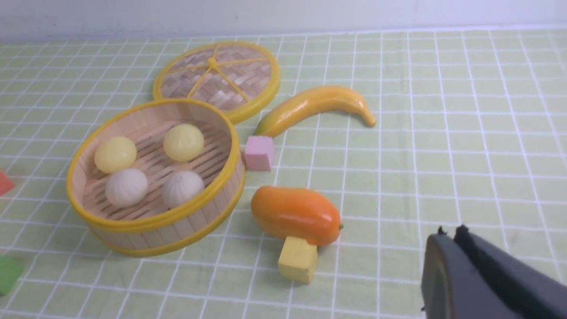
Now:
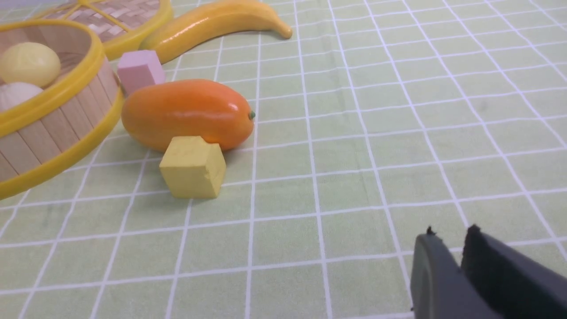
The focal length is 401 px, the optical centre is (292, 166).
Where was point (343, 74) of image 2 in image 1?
[411, 179]
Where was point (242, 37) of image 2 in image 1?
[335, 118]
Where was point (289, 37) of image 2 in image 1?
[372, 126]
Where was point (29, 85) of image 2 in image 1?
[192, 175]
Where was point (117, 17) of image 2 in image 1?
[239, 85]
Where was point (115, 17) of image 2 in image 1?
[237, 84]
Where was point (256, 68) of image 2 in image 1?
[343, 157]
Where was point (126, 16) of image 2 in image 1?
[246, 84]
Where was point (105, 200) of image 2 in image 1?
[237, 268]
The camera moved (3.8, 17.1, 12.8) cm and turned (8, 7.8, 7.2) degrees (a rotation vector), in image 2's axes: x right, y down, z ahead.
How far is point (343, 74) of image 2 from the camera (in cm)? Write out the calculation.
In image 1: (411, 179)
Lens distortion: small
Corrected for the turn = (411, 179) rotated by (-8, -7.8, -7.2) degrees = (359, 223)
Parallax in y = 223 - 74 = 149 px
Pixels from centre = 223 - 166 = 57 px
Depth = (focal length * move down - pixels from centre * move ahead) / parallax = (401 * 17.1 - 57 * 12.8) / 149 = (6857.1 - 729.6) / 149 = 6127.5 / 149 = 41.1 cm
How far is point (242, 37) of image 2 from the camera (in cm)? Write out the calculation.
In image 1: (335, 118)
Lens distortion: small
Corrected for the turn = (335, 118) rotated by (-8, -7.8, -7.2) degrees = (277, 173)
Parallax in y = 173 - 37 = 136 px
Pixels from centre = 173 - 166 = 7 px
Depth = (focal length * move down - pixels from centre * move ahead) / parallax = (401 * 17.1 - 7 * 12.8) / 136 = (6857.1 - 89.6) / 136 = 6767.5 / 136 = 49.8 cm
